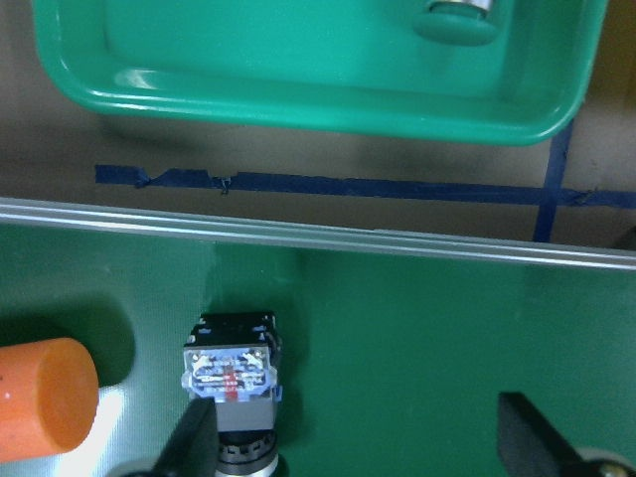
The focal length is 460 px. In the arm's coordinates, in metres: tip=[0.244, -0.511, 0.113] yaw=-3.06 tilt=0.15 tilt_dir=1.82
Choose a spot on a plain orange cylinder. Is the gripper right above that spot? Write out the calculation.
Plain orange cylinder: at (50, 387)
Going straight down, the gripper lands at: (343, 341)
Error right in the image ≈ -0.118 m
Error up in the image ≈ -0.003 m
Image right, in the arm's axes = (cos(yaw), sin(yaw)) = (cos(-3.06), sin(-3.06)) = (-0.997, -0.082)
Image up, in the arm's axes = (-sin(yaw), cos(yaw)) = (0.082, -0.997)
Move = error right · image right + error up · image up = -0.118 · (-0.997, -0.082) + (-0.003) · (0.082, -0.997) = (0.117, 0.013) m
New position = tip + move = (0.244, -0.511) + (0.117, 0.013) = (0.361, -0.498) m
Length of the move = √(0.117² + 0.013²) = 0.118 m
Lined up (within 0.02 m)? 0.118 ≥ 0.02, so no
